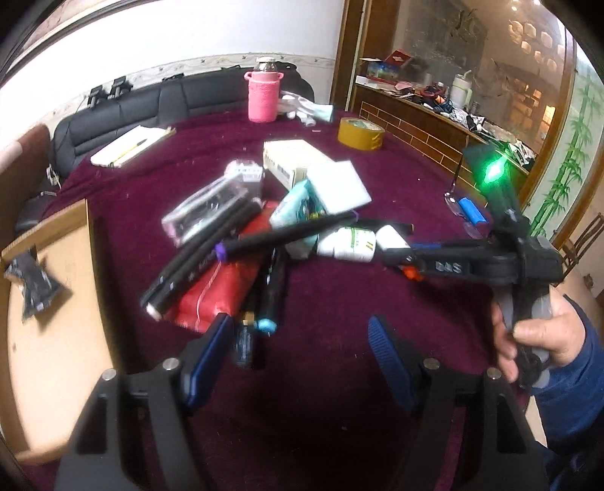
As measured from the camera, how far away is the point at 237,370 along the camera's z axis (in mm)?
155

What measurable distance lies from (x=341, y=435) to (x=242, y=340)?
0.10 m

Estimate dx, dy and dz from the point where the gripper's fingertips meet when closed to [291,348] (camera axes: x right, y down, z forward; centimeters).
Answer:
(-0.7, 3.9, 4.3)

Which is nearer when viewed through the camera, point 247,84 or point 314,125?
point 314,125

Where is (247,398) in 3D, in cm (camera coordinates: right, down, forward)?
(-3.8, 10.4, 14.1)

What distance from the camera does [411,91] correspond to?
98.2 cm

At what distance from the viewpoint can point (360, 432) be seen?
0.423ft

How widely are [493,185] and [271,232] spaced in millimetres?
180

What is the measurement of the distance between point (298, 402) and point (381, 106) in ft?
4.71

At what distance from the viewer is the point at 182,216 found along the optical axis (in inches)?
7.29

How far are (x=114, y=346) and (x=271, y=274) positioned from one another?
16.2cm

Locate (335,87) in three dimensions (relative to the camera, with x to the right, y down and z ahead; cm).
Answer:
(25.6, -126.1, 140.8)

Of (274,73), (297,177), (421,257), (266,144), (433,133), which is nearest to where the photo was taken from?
(421,257)

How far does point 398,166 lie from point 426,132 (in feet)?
2.41

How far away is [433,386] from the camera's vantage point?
0.06m

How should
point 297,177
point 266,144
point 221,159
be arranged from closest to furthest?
point 297,177
point 266,144
point 221,159

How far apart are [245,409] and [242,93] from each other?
5.269 feet

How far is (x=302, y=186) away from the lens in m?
0.24

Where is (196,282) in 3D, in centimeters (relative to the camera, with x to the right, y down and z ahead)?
(-8.4, 2.3, 17.3)

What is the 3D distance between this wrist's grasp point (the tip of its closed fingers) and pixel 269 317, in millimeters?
54

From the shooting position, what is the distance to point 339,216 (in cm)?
22.4

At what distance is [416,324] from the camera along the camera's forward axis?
7.75 inches

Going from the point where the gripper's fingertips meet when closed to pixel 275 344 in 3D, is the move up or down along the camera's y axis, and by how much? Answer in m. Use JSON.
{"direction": "down", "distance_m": 0.037}

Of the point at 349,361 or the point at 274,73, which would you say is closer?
the point at 349,361

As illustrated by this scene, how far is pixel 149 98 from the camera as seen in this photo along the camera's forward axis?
921 millimetres

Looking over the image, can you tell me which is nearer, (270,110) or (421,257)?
(421,257)

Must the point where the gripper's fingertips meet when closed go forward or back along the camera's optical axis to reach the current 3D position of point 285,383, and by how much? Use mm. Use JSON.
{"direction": "forward", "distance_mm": 22}
